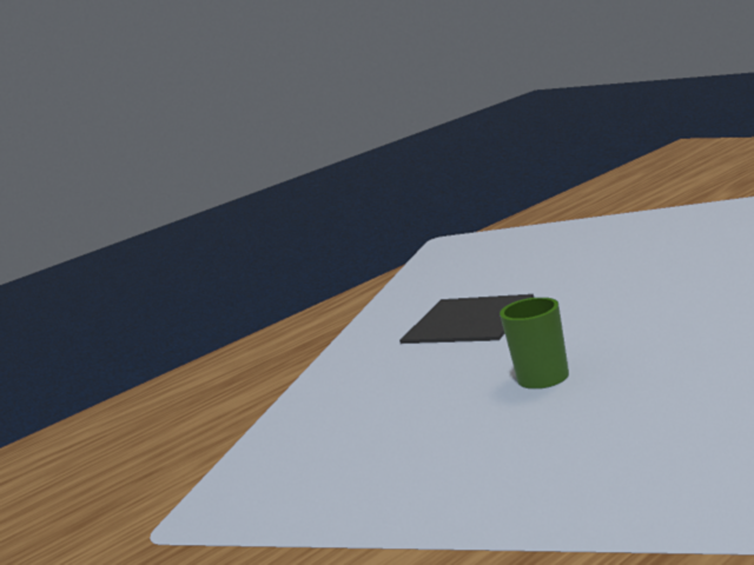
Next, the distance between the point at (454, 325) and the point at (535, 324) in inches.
5.7in

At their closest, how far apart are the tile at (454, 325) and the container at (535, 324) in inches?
2.3in

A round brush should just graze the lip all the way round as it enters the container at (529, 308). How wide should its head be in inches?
1.2in

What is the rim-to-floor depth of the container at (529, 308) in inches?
1.7in

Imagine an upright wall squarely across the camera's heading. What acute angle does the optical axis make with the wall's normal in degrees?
17 deg

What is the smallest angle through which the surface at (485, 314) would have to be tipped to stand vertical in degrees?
90 deg

